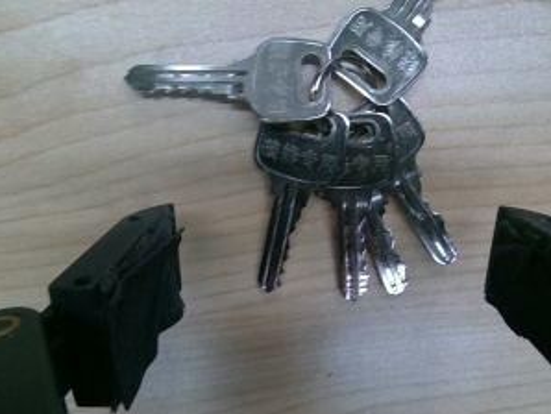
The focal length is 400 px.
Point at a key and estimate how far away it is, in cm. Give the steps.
Location: (263, 80)
Edge pixels: (126, 80), (311, 80)
Size in pixels = 311 − 126 = 185 px
Real size ≈ 4.7 cm
Distance = focal length × real size ÷ size in pixels = 400 × 4.7 ÷ 185 = 10.2 cm
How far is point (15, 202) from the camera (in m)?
0.105
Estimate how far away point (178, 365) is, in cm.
11.6
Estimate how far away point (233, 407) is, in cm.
11.9
